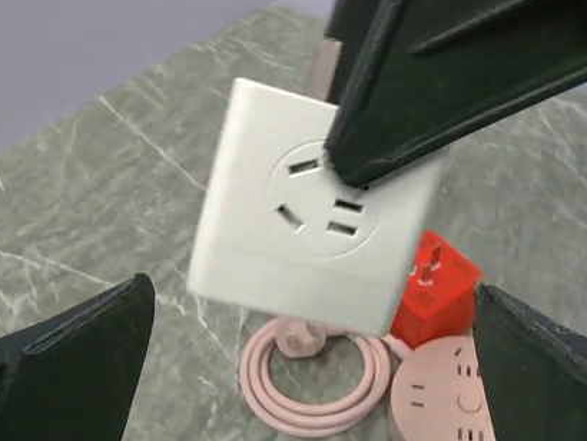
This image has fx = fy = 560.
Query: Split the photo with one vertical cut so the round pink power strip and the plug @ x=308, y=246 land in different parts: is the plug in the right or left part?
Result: Left
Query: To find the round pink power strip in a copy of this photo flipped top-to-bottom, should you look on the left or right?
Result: Right
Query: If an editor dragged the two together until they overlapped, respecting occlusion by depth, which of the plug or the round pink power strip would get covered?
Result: The round pink power strip
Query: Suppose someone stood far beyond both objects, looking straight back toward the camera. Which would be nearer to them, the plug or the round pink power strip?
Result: The round pink power strip
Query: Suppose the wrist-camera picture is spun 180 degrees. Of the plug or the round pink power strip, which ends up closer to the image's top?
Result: The round pink power strip
